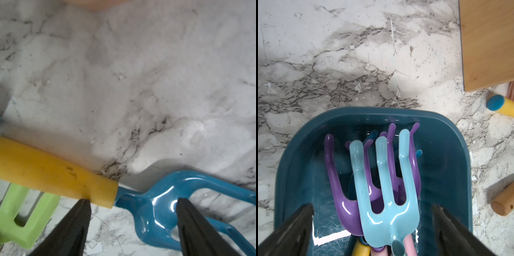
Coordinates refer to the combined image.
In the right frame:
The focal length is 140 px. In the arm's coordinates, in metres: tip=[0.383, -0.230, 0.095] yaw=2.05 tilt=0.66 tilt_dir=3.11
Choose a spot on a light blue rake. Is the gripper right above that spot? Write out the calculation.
Light blue rake: pixel (386, 199)
Spot straight below the gripper: (362, 201)
Gap right in the picture ≈ 0.020 m
Gap up in the picture ≈ -0.001 m
Picture right, in the arm's axes = (cos(yaw), sin(yaw)) = (cos(2.05), sin(2.05)) = (-0.461, 0.887)
Picture up, in the arm's axes = (-sin(yaw), cos(yaw)) = (-0.887, -0.461)
Move = gap right * picture right + gap up * picture up = 0.020 * (-0.461, 0.887) + (-0.001) * (-0.887, -0.461) = (-0.008, 0.018) m
New position = tip + move = (0.383, -0.230) + (-0.008, 0.018) = (0.375, -0.212) m
Distance to move = sqrt((-0.008)^2 + 0.018^2) = 0.01970 m
Lined up (within 0.02 m)? 0.01970 < 0.02, so yes
